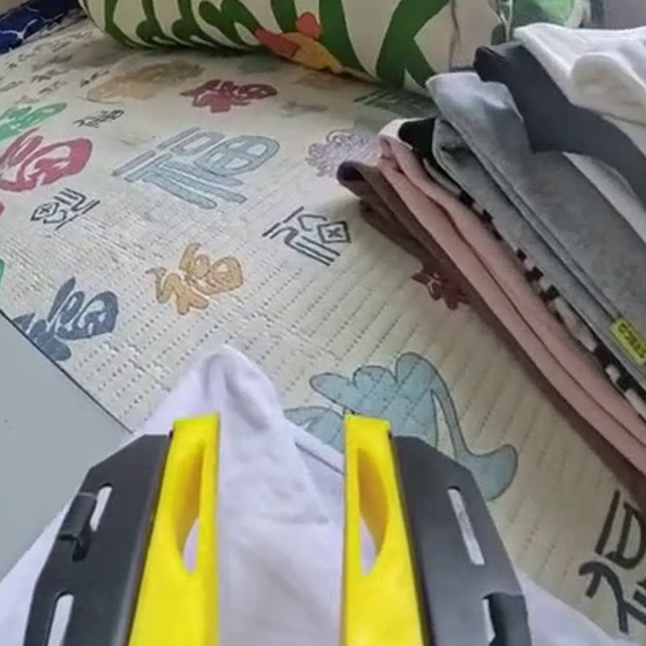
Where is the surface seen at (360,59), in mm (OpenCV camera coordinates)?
(110, -718, 1153)

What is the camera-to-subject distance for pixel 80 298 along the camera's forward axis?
0.632 meters

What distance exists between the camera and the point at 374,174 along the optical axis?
2.386 ft

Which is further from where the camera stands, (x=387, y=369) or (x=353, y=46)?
(x=353, y=46)

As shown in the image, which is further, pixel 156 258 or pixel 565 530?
pixel 156 258

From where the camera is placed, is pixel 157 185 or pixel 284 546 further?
pixel 157 185

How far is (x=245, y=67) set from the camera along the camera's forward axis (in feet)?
4.501

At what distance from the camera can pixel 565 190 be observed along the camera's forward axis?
510 mm

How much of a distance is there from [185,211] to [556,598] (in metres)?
0.788

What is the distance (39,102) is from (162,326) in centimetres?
128.8

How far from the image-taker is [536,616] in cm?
36.8

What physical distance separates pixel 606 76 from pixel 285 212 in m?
0.526

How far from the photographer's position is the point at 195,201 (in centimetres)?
80.4

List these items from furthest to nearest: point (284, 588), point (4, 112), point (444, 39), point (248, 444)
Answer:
point (4, 112) > point (444, 39) > point (248, 444) > point (284, 588)

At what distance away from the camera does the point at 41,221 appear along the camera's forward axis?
779 mm

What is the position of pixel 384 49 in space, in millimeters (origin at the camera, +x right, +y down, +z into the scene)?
(165, -701, 1073)

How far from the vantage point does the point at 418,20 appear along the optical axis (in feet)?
3.167

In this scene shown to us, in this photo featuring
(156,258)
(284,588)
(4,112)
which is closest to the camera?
(284,588)

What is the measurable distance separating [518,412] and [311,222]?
44.0cm

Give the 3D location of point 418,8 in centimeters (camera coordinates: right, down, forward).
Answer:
(23.2, -74.4, 94.9)

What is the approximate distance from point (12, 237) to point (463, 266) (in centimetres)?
79.6

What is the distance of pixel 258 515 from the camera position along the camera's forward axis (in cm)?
41.9

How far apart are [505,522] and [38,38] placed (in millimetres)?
3250
